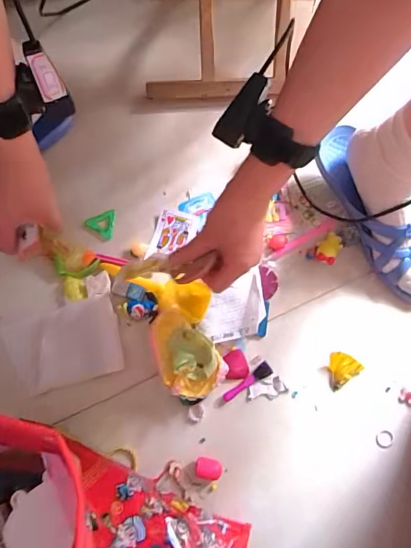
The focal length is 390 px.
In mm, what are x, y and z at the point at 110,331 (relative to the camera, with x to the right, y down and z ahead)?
(-121, 73, 491)

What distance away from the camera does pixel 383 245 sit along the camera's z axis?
0.498 m

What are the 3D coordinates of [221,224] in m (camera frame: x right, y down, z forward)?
(0.016, -0.051, 0.395)

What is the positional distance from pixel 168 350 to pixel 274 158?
0.256m

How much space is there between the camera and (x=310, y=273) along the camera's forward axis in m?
0.534

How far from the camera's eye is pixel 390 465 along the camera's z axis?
1.536 feet

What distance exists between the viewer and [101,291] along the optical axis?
1.649 feet

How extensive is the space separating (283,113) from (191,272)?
0.604 feet

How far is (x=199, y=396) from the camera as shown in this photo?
0.460m

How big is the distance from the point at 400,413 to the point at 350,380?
2.81 inches

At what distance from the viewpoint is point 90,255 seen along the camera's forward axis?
0.532 m

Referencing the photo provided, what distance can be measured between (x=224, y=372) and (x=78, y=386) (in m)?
0.183

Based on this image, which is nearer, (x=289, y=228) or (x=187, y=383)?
(x=187, y=383)

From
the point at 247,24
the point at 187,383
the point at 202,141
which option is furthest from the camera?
the point at 247,24

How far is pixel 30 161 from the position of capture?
41.8cm

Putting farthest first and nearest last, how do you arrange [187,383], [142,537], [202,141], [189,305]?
[202,141], [189,305], [187,383], [142,537]

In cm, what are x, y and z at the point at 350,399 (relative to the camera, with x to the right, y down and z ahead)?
(18.4, 16.0, 49.1)

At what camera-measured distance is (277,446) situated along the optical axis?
1.556ft

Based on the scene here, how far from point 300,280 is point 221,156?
8.78 inches

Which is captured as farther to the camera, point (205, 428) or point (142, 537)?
point (205, 428)

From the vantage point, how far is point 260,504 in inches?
17.92

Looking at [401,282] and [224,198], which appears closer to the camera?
[224,198]

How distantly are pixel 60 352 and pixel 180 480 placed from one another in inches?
8.32
